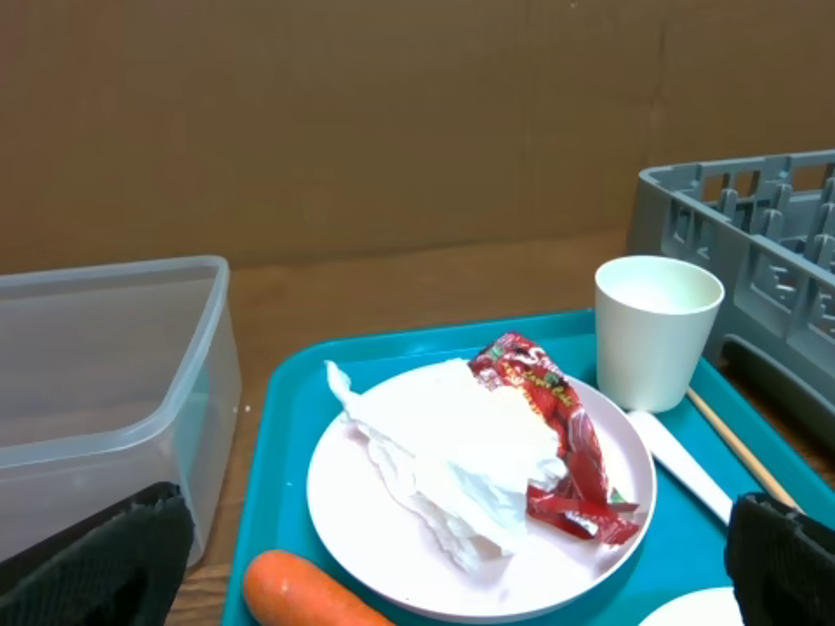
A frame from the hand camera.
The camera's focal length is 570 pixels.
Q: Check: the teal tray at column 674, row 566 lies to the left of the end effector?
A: no
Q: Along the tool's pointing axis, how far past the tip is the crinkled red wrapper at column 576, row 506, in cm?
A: 13.4 cm
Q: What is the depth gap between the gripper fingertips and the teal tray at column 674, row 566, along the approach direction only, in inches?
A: 4.7 in
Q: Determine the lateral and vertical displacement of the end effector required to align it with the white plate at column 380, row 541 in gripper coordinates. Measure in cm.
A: left 4.0 cm, down 15.6 cm
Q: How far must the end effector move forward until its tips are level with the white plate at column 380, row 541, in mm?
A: 135 mm
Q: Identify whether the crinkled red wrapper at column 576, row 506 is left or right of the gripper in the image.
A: right
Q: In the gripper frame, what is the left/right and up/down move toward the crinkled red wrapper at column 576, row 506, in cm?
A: right 5.7 cm, down 13.1 cm
